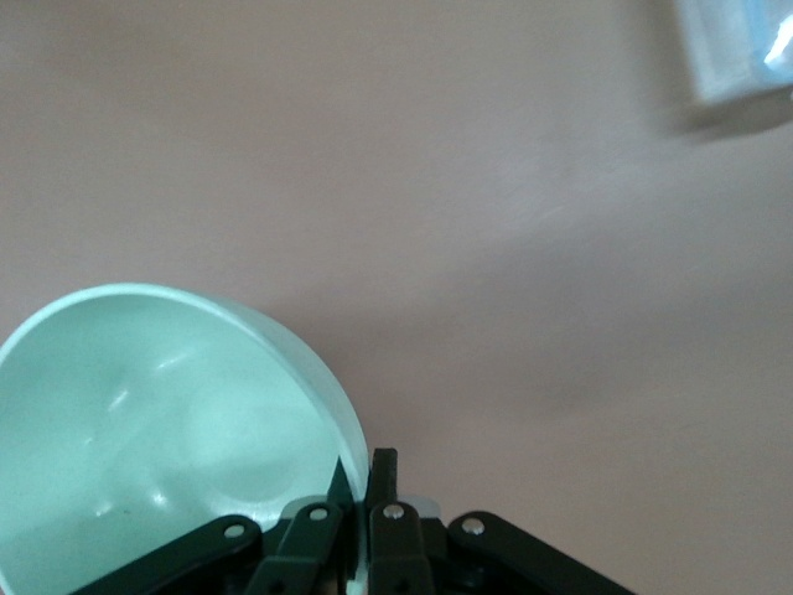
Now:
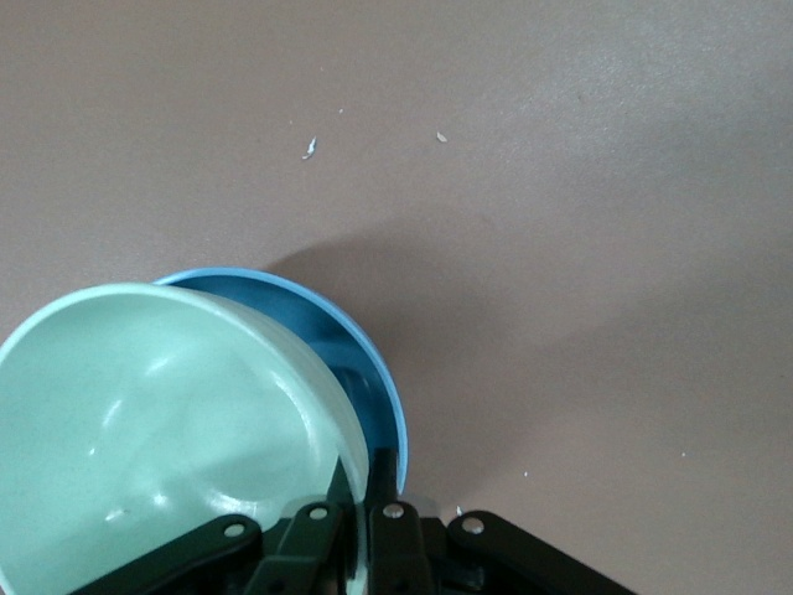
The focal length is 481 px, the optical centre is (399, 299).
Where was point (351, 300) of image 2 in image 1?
hidden
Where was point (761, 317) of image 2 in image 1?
[428, 466]
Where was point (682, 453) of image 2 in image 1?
hidden
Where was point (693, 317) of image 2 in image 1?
hidden
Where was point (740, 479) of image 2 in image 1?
hidden
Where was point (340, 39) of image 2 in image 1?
[223, 295]
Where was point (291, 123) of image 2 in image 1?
hidden
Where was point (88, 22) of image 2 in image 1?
[88, 265]
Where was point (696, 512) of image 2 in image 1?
hidden
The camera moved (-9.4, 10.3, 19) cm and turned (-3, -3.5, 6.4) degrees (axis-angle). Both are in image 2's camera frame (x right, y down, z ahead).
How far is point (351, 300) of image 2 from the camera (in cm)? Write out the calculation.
In image 1: hidden, so can't triangulate
Depth ≈ 22.1 cm
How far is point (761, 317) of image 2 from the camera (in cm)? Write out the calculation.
In image 1: (428, 466)
Lens distortion: small
Corrected for the turn = (428, 466) rotated by (3, 3.5, -6.4) degrees = (474, 433)
Parallax in x = 474 − 761 = -287 px
Pixels from centre = 474 − 399 = 75 px
Depth = (focal length × move right − pixels from centre × move ahead) / parallax = (481 × (-9.4) − 75 × 19) / (-287) = (-4521.4 − 1425) / (-287) = -5946.4 / (-287) = 20.7 cm
